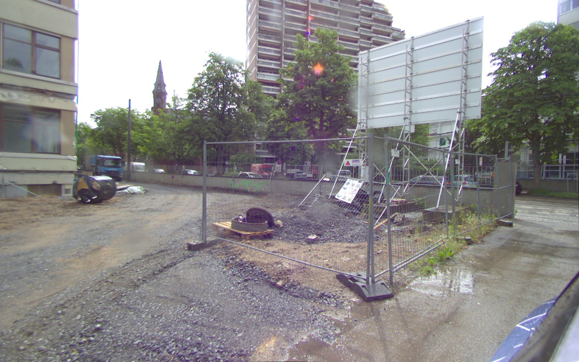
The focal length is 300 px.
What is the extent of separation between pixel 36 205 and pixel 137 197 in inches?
188

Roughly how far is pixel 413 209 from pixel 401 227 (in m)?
3.18

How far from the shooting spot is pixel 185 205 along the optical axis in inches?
520

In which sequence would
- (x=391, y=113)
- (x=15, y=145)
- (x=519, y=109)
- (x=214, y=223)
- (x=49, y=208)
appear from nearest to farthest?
(x=214, y=223)
(x=49, y=208)
(x=391, y=113)
(x=15, y=145)
(x=519, y=109)

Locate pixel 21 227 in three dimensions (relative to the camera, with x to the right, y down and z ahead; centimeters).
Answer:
(-673, 122, 764)

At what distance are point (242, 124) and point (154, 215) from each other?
18.8 m

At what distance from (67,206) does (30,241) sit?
19.8 ft

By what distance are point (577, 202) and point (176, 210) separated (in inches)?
886

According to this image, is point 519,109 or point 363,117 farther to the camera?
point 519,109

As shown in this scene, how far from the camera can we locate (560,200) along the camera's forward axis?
19048 mm

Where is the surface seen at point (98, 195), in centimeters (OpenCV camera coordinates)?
(-775, 69, 1241)

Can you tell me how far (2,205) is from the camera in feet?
35.5

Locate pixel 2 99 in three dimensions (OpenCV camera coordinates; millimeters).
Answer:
(-14943, -3971, 15803)

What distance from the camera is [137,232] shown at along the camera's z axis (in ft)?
23.7

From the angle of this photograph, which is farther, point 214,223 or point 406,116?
point 406,116

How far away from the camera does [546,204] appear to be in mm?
16296

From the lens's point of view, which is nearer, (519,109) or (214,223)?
(214,223)

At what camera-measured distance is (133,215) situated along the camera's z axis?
386 inches

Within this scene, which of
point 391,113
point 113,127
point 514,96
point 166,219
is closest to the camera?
point 166,219

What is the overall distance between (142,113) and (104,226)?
4924 cm

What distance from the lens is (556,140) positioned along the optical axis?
24359 millimetres

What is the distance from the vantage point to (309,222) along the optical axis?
22.6ft

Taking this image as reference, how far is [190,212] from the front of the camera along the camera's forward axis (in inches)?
433
